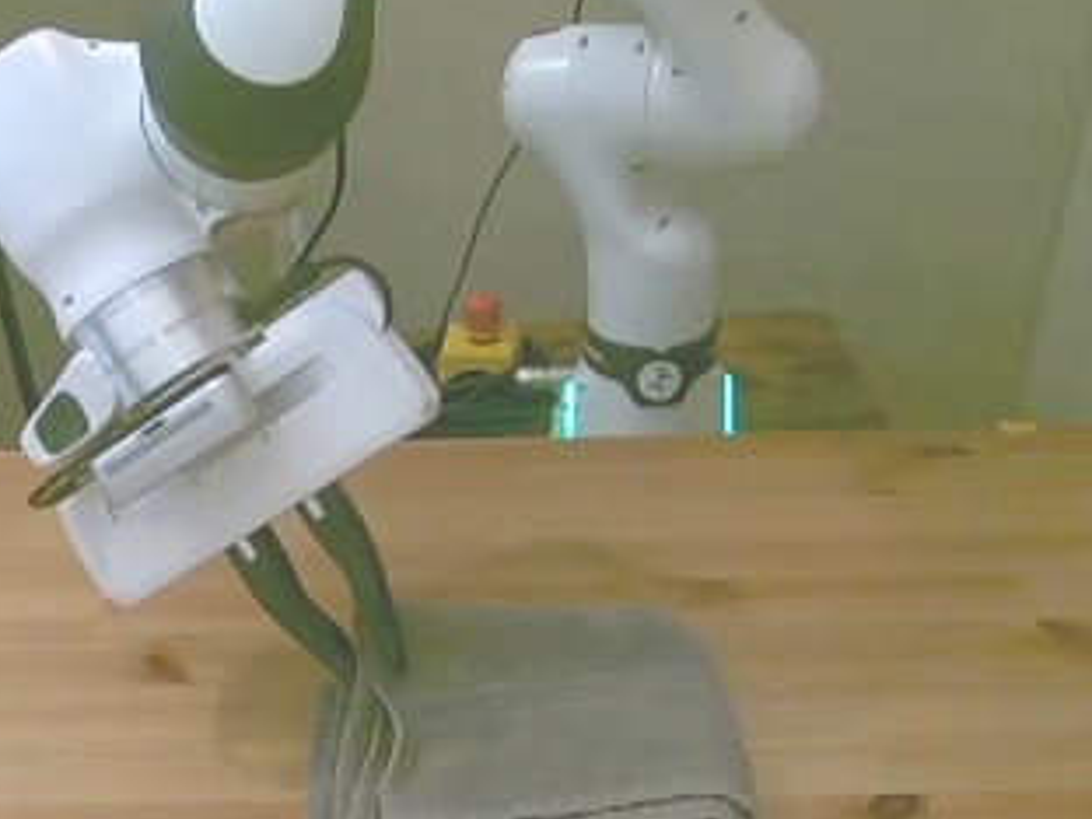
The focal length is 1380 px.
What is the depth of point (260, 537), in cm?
69.0
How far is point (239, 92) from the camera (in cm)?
57.2
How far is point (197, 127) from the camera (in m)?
0.586
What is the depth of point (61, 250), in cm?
63.9
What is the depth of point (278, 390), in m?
0.660
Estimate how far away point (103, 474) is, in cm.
68.4
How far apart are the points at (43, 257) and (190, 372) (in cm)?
8.5
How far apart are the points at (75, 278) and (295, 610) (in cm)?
19.0
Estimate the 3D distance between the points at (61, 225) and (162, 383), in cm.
8.5
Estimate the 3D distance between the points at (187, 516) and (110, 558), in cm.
4.8
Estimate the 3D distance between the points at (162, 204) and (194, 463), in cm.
12.4
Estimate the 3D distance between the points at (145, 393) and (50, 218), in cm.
9.0
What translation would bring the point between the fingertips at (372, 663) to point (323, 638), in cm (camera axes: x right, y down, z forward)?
-2.4, -1.3, -0.5
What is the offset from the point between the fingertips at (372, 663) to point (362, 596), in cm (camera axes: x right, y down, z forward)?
-0.4, -3.4, -1.9
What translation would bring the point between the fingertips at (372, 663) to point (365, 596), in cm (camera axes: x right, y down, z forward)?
-0.2, -3.4, -2.0
